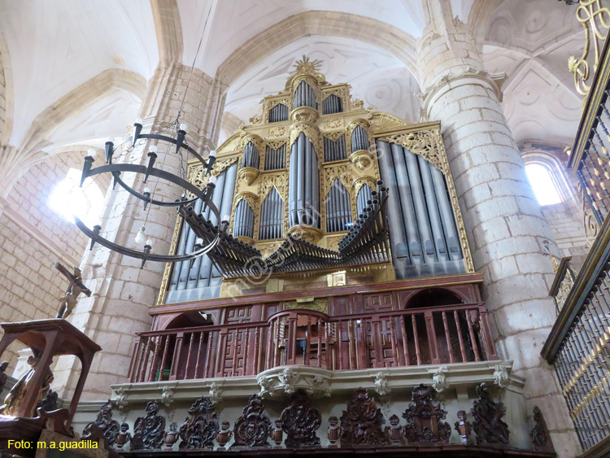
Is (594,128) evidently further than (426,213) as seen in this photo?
No

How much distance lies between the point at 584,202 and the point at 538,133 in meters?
12.7

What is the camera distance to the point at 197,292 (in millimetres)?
7410

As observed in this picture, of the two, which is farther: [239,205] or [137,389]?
[239,205]

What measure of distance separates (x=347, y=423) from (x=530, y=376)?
97.6 inches

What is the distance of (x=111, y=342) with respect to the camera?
23.7 ft

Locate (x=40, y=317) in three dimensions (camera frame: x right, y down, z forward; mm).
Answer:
(-7561, 2532, 13211)

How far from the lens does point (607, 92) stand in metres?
3.23

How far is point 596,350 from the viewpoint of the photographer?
413 cm

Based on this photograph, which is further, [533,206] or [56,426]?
[533,206]

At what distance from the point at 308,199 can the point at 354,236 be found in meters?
1.62

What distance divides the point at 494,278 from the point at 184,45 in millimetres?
9090

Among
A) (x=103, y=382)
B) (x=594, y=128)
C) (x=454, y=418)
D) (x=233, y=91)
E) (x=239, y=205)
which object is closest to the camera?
(x=594, y=128)

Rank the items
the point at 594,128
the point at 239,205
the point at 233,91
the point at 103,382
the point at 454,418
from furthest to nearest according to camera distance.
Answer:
the point at 233,91
the point at 239,205
the point at 103,382
the point at 454,418
the point at 594,128

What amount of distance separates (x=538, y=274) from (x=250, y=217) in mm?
4581

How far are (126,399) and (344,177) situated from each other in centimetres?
493

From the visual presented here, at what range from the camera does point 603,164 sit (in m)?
3.68

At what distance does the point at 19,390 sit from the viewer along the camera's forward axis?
377 centimetres

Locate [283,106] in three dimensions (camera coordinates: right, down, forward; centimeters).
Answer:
(-47, -268, 1011)

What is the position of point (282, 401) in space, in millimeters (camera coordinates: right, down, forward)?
(-261, 2014, 5402)

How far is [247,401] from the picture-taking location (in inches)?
218

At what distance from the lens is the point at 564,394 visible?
17.7 ft

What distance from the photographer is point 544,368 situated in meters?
5.74
